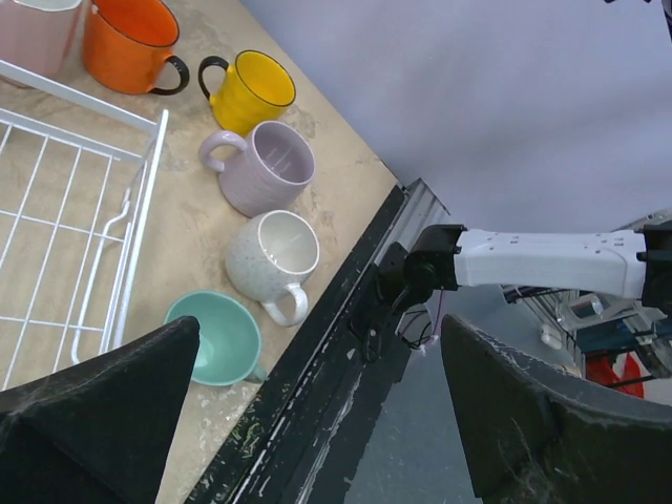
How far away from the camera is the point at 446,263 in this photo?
0.507 metres

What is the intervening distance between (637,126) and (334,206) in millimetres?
474

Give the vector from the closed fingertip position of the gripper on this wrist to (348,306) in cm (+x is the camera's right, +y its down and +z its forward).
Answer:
(1.8, 4.6, 42.7)

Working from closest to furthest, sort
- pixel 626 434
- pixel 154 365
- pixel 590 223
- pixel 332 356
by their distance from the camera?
1. pixel 626 434
2. pixel 154 365
3. pixel 332 356
4. pixel 590 223

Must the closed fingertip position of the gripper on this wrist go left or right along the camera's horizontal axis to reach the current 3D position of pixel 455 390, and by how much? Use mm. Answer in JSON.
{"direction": "right", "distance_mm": 45}

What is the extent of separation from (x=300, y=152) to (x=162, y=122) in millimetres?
219

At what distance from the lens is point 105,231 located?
1.330 feet

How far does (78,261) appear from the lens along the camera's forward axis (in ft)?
1.251

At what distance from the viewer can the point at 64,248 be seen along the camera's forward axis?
1.240 feet

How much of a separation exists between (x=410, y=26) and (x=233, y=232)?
444 mm

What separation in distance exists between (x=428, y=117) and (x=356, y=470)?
1.897 ft

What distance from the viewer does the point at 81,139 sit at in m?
0.372

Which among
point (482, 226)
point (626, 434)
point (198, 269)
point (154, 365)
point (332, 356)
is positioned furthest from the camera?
point (482, 226)

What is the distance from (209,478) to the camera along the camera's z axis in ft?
1.244

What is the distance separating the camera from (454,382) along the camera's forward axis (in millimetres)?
132

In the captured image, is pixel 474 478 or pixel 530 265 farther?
pixel 530 265

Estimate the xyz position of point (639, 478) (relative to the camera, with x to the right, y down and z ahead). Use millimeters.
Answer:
(41, 30, 55)

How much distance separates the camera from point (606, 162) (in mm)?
656

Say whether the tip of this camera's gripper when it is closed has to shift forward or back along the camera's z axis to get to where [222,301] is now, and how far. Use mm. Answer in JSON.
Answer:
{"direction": "forward", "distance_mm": 249}

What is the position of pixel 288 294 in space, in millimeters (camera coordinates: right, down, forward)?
(-59, 43, 451)

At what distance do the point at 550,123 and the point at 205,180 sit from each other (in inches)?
21.35

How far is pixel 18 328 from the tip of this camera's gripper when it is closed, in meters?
0.321

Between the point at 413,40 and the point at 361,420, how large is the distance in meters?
0.586

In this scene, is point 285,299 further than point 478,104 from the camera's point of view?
No

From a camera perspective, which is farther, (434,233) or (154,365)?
(434,233)

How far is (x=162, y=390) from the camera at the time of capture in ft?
0.385

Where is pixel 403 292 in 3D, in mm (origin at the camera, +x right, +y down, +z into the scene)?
(85, 50, 558)
